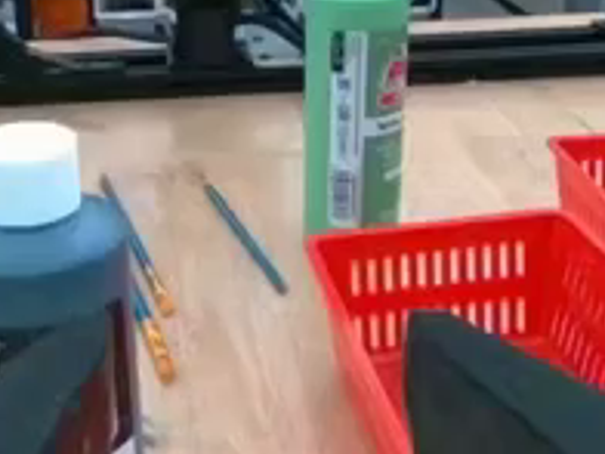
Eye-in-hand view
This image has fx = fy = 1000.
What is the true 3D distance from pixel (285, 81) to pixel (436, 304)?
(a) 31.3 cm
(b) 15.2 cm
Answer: a
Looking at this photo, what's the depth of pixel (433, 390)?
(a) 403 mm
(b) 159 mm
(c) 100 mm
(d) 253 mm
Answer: c
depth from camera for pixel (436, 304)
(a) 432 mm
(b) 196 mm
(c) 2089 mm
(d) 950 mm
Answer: a
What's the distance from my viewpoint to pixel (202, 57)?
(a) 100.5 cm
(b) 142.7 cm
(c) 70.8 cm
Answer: c
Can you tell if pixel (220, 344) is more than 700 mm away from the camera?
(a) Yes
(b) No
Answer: b
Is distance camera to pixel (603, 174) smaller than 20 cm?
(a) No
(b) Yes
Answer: a
